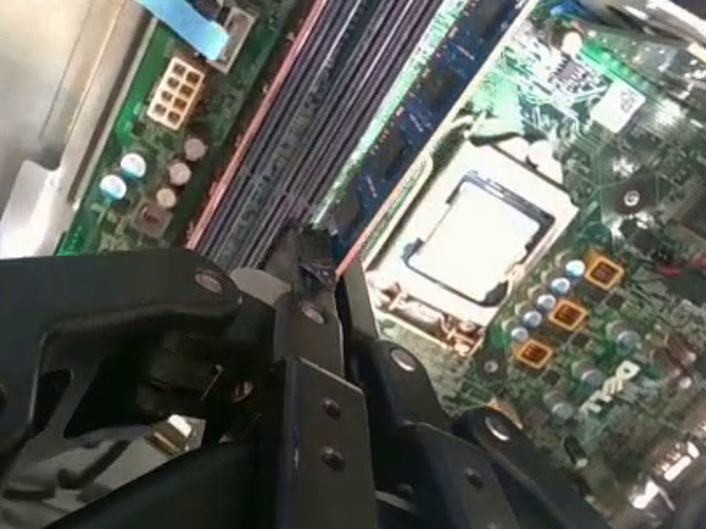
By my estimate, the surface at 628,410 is 27.4 centimetres from the camera.
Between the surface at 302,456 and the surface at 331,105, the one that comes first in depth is the surface at 302,456.
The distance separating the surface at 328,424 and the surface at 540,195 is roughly 15.9 centimetres.
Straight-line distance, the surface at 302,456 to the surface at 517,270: 17.1 centimetres.
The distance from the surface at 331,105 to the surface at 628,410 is 16.7 centimetres.
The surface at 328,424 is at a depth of 8.8 centimetres.
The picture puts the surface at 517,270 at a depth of 23.8 centimetres.
